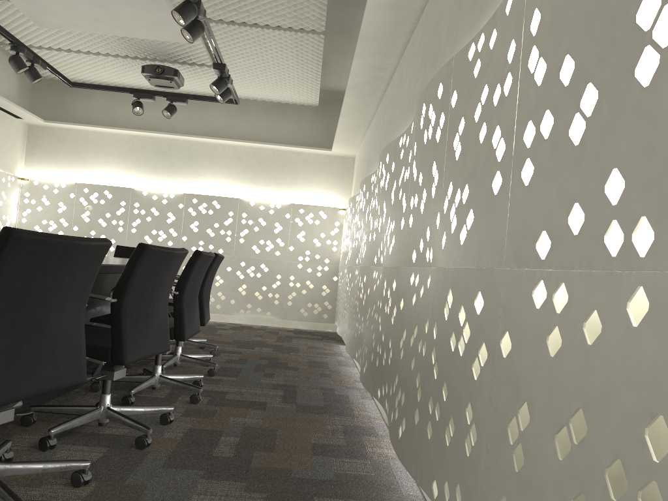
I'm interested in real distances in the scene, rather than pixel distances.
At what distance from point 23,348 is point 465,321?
3.70ft

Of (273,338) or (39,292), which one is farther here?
(273,338)

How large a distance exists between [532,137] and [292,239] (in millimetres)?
5311

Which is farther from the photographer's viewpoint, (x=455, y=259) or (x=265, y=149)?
(x=265, y=149)

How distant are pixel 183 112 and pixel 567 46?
20.2 ft

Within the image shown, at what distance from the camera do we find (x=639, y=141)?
2.39 ft

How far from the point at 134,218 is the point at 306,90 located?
7.80ft

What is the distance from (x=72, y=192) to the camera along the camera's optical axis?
638cm

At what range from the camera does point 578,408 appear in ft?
2.70

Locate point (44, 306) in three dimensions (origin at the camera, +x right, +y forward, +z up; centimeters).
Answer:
(-78, 155, -15)

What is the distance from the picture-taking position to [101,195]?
6.38 m

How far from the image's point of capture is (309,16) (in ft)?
13.5

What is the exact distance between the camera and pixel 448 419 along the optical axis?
147 centimetres

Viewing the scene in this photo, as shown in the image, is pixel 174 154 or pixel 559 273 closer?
pixel 559 273

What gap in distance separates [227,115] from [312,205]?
143 centimetres

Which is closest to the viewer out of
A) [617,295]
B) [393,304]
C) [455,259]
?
[617,295]

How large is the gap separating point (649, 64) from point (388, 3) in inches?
85.5

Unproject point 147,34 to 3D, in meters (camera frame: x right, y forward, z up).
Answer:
(-1.24, 3.83, 1.43)

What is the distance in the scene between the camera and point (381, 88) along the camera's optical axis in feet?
13.4

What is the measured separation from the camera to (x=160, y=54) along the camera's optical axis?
517 cm

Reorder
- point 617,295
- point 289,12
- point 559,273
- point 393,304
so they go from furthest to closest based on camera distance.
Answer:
point 289,12, point 393,304, point 559,273, point 617,295

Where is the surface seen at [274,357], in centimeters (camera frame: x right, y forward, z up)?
(-46, 447, -82)

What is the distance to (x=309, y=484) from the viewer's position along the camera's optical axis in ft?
6.34
